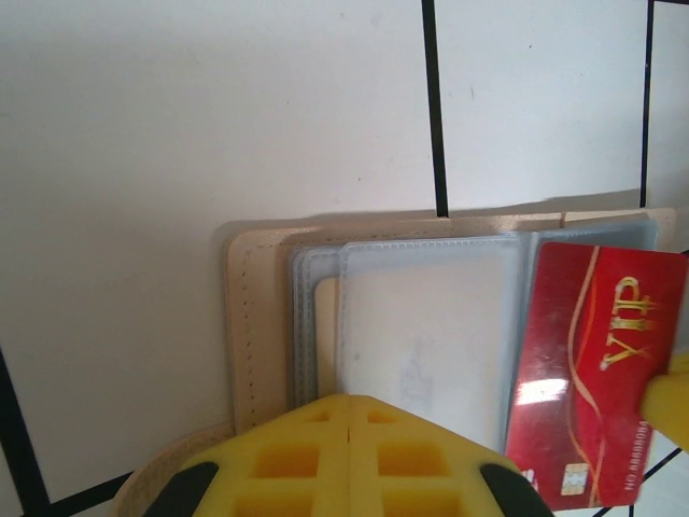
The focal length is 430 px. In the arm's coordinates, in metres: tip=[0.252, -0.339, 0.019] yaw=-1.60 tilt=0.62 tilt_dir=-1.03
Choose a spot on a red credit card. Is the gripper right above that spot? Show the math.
Red credit card: at (601, 322)
Going straight down, the gripper lands at: (327, 398)
Offset right in the image ≈ 0.083 m
Offset up in the image ≈ 0.011 m
Image right, in the arm's axes = (cos(yaw), sin(yaw)) = (cos(-1.60), sin(-1.60)) = (-0.029, -1.000)
Image up, in the arm's axes = (-sin(yaw), cos(yaw)) = (1.000, -0.029)
Move = offset right × image right + offset up × image up = 0.083 × (-0.029, -1.000) + 0.011 × (1.000, -0.029) = (0.009, -0.083) m
Goal = tip + move = (0.252, -0.339) + (0.009, -0.083) = (0.261, -0.422) m
Distance to move = √(0.009² + (-0.083)²) = 0.083 m
Lined up (within 0.02 m)? 0.083 ≥ 0.02, so no
